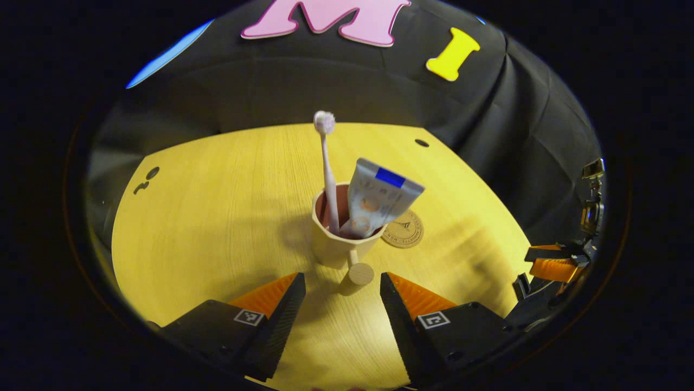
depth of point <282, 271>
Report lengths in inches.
Looks like 8 inches.
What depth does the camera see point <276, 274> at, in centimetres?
Looks like 20 centimetres.
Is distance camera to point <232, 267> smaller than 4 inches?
no
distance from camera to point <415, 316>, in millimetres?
It's 71 millimetres away.
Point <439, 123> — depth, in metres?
It's 0.60 metres away.
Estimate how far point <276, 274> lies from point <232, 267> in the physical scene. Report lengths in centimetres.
It comes to 7 centimetres.
